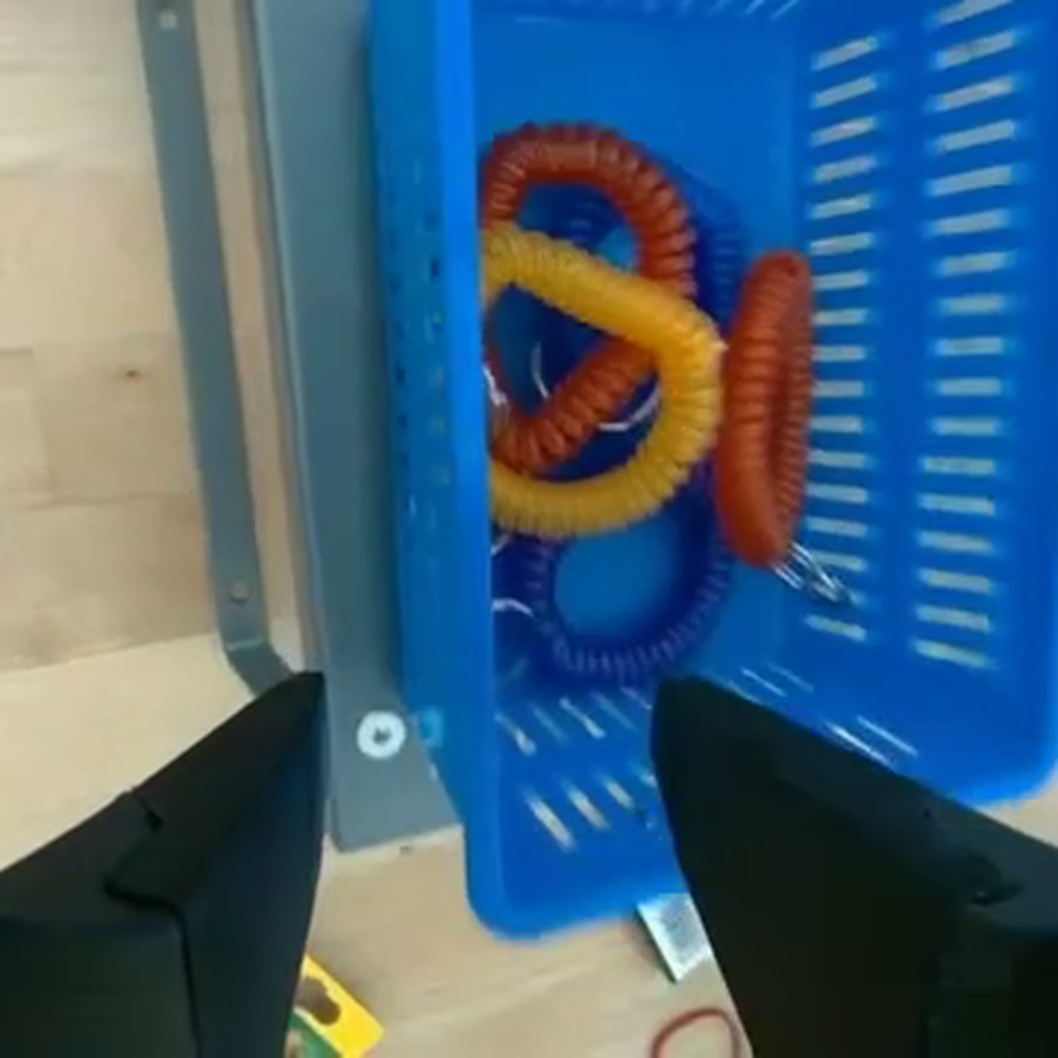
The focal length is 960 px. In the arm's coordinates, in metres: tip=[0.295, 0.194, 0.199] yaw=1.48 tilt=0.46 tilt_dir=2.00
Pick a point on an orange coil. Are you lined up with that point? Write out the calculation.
Orange coil: pixel (580, 157)
Where the gripper would land: (325, 606)
Gap right in the image ≈ 0.046 m
Gap up in the image ≈ 0.079 m
Image right, in the arm's axes = (cos(yaw), sin(yaw)) = (cos(1.48), sin(1.48)) = (0.091, 0.996)
Image up, in the arm's axes = (-sin(yaw), cos(yaw)) = (-0.996, 0.091)
Move = gap right · image right + gap up · image up = 0.046 · (0.091, 0.996) + 0.079 · (-0.996, 0.091) = (-0.074, 0.053) m
New position = tip + move = (0.295, 0.194) + (-0.074, 0.053) = (0.221, 0.247) m
Distance to move = √((-0.074)² + 0.053²) = 0.091 m
Lined up (within 0.02 m)? 0.091 ≥ 0.02, so no
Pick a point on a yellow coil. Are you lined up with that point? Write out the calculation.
Yellow coil: pixel (612, 298)
Where the gripper would land: (325, 606)
Gap right in the image ≈ 0.047 m
Gap up in the image ≈ 0.053 m
Image right, in the arm's axes = (cos(yaw), sin(yaw)) = (cos(1.48), sin(1.48)) = (0.091, 0.996)
Image up, in the arm's axes = (-sin(yaw), cos(yaw)) = (-0.996, 0.091)
Move = gap right · image right + gap up · image up = 0.047 · (0.091, 0.996) + 0.053 · (-0.996, 0.091) = (-0.049, 0.052) m
New position = tip + move = (0.295, 0.194) + (-0.049, 0.052) = (0.246, 0.246) m
Distance to move = √((-0.049)² + 0.052²) = 0.071 m
Lined up (within 0.02 m)? 0.071 ≥ 0.02, so no
